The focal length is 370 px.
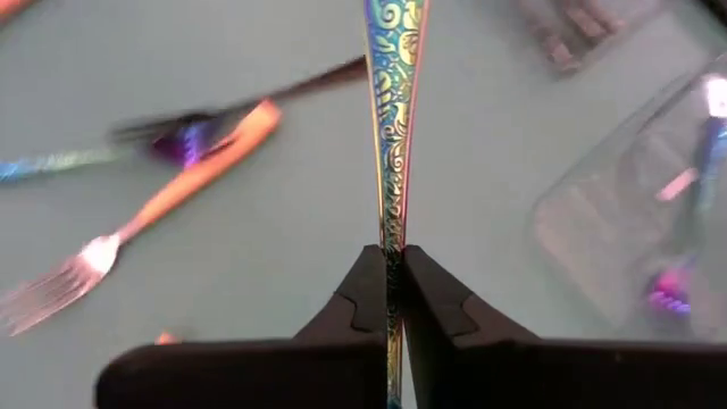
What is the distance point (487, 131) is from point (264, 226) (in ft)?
0.597

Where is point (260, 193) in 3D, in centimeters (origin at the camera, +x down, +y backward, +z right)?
(-0.8, -26.3, -7.3)

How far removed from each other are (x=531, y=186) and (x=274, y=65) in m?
0.217

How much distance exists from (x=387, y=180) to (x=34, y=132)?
297 mm

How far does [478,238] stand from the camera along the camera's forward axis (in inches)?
10.43

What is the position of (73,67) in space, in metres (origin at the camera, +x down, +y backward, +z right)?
(-0.104, -0.276, -0.219)

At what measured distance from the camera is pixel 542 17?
12.23 inches

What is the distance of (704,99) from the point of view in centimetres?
30.3

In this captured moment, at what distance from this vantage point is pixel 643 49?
12.19 inches

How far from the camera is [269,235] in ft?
0.843

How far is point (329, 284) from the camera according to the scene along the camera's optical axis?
252mm

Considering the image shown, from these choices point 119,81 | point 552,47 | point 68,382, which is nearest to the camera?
point 68,382

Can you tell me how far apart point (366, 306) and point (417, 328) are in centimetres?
2.3

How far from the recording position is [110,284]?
0.799 feet

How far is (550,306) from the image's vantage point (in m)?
0.256

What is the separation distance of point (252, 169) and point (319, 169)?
0.158ft

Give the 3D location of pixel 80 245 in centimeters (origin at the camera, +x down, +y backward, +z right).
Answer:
(2.7, -24.8, -19.1)

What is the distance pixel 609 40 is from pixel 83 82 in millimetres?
422

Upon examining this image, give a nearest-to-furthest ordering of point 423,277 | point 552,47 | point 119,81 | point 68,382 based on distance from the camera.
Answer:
point 423,277
point 68,382
point 119,81
point 552,47

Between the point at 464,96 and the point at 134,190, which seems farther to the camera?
the point at 464,96

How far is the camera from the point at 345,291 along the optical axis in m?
0.075

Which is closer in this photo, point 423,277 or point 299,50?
point 423,277

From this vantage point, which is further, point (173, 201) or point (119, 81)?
point (119, 81)
